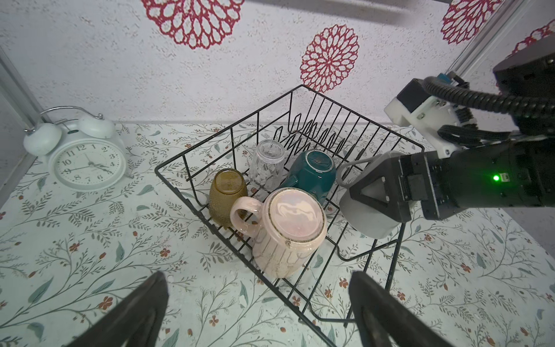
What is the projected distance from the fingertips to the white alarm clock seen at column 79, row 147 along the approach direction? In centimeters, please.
22cm
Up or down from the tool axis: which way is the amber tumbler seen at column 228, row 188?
Down
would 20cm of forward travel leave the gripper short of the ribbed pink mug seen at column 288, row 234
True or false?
False
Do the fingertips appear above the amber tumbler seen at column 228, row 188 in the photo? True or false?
False
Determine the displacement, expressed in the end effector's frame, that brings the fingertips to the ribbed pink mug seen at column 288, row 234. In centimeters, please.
Right by 3cm, then down by 7cm, then forward by 11cm
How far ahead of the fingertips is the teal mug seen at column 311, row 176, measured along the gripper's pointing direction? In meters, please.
0.20m
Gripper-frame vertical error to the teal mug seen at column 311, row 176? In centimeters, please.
Down by 5cm
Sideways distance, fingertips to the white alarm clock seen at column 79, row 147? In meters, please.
Left by 0.28m
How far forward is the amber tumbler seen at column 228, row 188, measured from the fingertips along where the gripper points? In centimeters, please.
19cm
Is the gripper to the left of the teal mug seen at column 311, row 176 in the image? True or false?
True
